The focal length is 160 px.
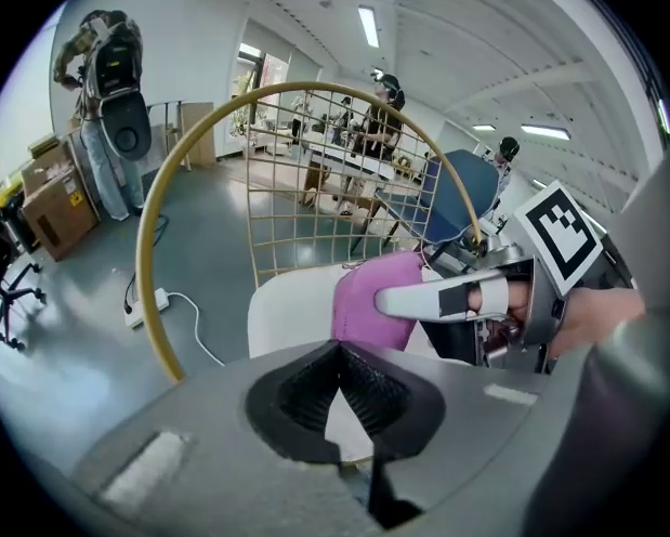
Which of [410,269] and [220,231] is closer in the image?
[410,269]

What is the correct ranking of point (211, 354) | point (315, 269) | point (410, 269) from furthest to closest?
point (211, 354), point (315, 269), point (410, 269)

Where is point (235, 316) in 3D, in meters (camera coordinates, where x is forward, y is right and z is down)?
(0.597, -0.405, 0.199)

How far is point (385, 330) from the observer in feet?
0.463

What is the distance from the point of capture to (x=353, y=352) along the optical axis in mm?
89

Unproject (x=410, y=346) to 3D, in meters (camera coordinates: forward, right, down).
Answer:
(0.247, 0.127, 0.133)

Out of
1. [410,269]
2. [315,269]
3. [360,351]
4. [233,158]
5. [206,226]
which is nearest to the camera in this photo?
[360,351]

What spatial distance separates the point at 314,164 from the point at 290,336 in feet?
3.957

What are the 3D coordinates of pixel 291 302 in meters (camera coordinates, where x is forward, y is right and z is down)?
(0.218, -0.059, 0.047)

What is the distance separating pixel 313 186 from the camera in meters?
1.255

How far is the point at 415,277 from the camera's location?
0.148 meters

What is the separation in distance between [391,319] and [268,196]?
5.146 ft

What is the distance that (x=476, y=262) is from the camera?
1.293m

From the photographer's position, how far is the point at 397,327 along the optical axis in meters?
0.139

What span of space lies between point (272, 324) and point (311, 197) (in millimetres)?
1684

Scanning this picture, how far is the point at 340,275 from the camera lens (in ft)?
0.979

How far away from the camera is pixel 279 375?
0.211 ft

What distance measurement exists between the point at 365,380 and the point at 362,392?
0.45 inches

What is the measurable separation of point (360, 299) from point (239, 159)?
325.1 centimetres

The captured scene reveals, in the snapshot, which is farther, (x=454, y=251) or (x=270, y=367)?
(x=454, y=251)

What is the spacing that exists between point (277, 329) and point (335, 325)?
7.5cm

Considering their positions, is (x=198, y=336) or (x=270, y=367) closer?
(x=270, y=367)

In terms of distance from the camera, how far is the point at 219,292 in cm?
63.9
